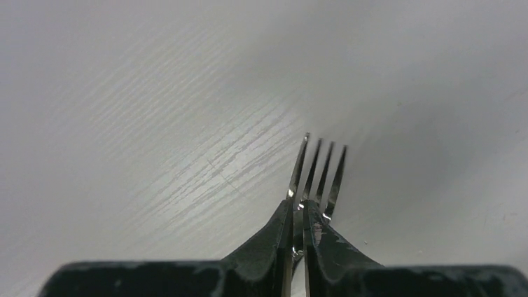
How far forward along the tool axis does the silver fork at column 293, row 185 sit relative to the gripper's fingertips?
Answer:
Roughly 0.017 m ahead of the tips.
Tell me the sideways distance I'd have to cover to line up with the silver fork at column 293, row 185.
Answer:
Probably 0.002 m to the left.
